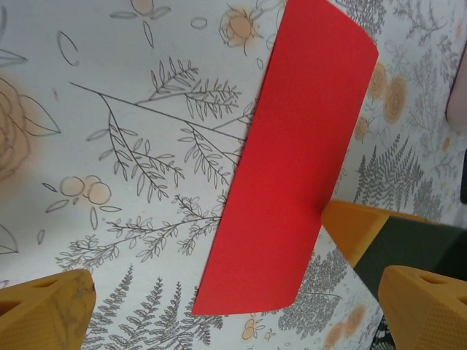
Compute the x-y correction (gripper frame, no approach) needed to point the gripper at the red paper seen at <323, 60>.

Move 56 millimetres right and 60 millimetres up.

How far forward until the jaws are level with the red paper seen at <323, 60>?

Roughly 127 millimetres ahead of the tips.

